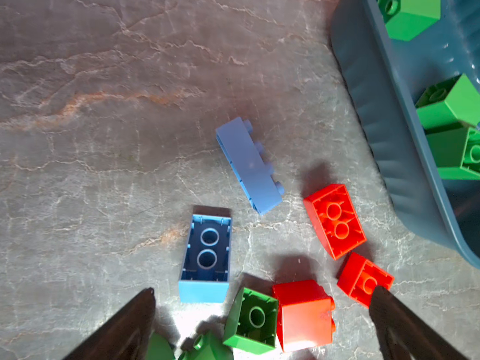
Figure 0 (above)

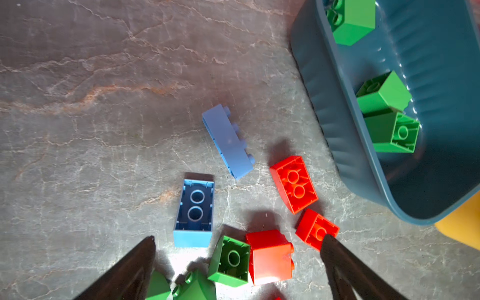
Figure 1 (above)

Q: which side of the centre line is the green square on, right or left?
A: right
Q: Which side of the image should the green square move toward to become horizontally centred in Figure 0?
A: left
